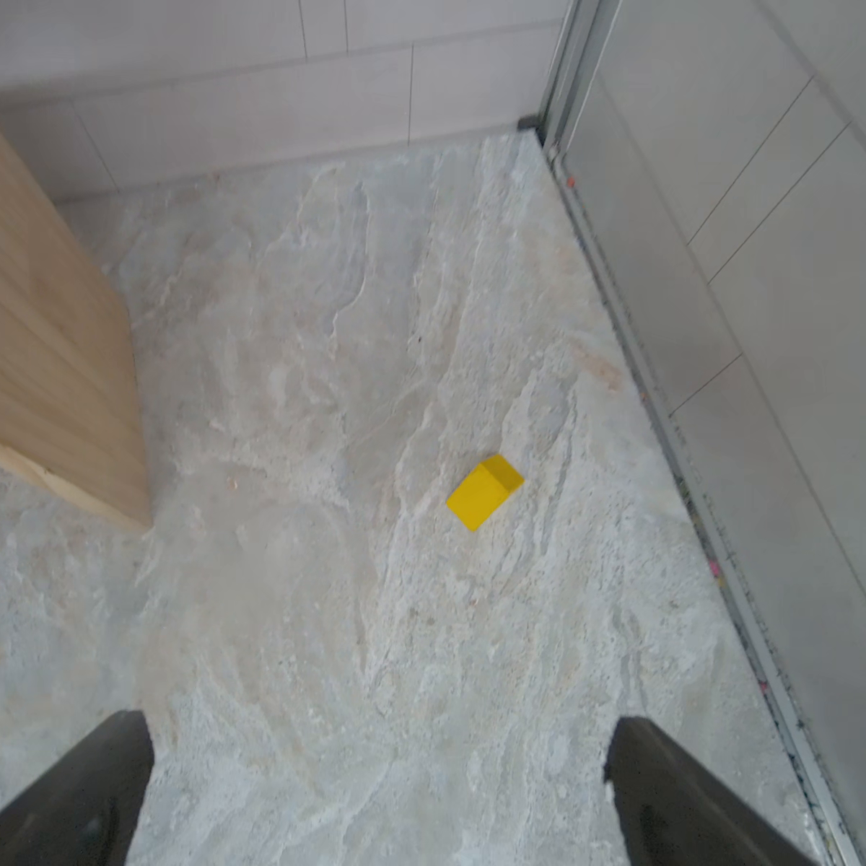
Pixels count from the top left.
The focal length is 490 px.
With 60 centimetres more along my pointing direction, would I still be short of the small yellow block at (485, 491)?
no
Would you need to slide right to line up with the small yellow block at (485, 491)?
yes
